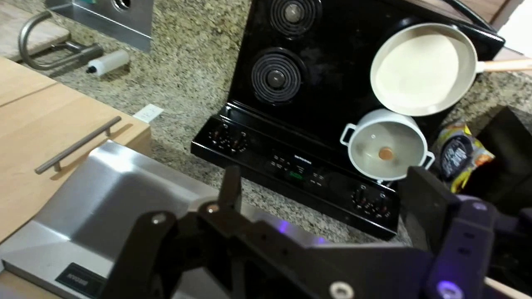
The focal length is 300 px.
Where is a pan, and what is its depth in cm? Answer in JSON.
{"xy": [423, 71], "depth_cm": 100.0}
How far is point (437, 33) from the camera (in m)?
0.939
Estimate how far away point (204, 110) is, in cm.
135.7
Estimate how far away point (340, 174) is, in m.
1.122
